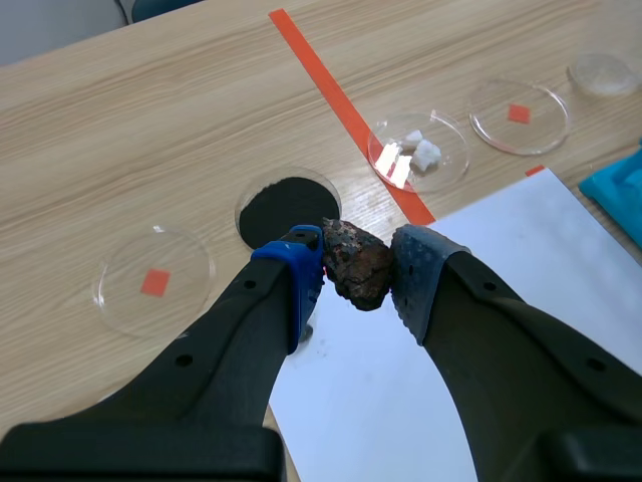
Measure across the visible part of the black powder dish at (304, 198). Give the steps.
Actual size: about 9.0 cm
Opposite edges: (236, 223), (335, 190)
Size in the image = sqrt((335 - 236)^2 + (223 - 190)^2) = 104 px
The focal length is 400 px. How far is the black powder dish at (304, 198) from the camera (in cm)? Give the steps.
Distance from the camera = focal length * actual size / size in the image = 400 * 9.0 / 104 = 34.6 cm
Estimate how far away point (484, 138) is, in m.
0.366
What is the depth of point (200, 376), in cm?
7.2
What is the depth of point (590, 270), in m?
0.304
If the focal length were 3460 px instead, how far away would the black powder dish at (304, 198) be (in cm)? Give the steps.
Distance from the camera = focal length * actual size / size in the image = 3460 * 9.0 / 104 = 299.4 cm
